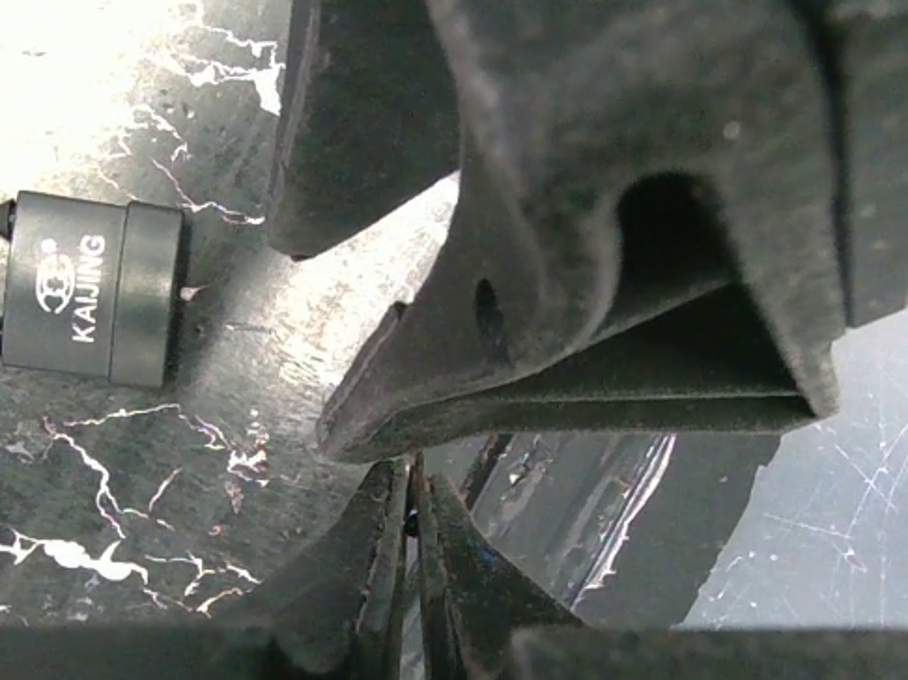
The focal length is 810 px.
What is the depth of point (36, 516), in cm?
26.7
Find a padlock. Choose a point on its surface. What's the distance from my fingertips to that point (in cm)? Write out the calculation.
Where the fingertips would meet: pixel (409, 483), depth: about 14.9 cm
Padlock: pixel (88, 318), depth: about 23.8 cm
Forward = object depth - fingertip depth = 23.8 - 14.9 = 8.9 cm
Right of the fingertips: about -9.6 cm
Down from the fingertips: about -3.8 cm
Distance = sqrt(forward^2 + right^2 + down^2) = sqrt(8.9^2 + (-9.6)^2 + (-3.8)^2) = 13.6 cm
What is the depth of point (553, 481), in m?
0.33
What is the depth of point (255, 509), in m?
0.29
